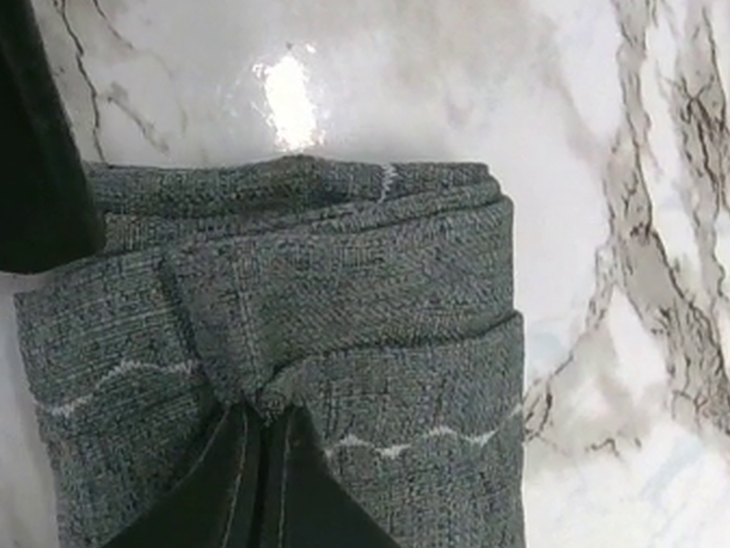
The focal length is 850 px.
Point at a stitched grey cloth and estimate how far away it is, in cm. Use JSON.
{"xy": [339, 289], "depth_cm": 14.9}
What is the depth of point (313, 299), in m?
0.148
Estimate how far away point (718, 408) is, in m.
0.203
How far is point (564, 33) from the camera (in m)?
0.187
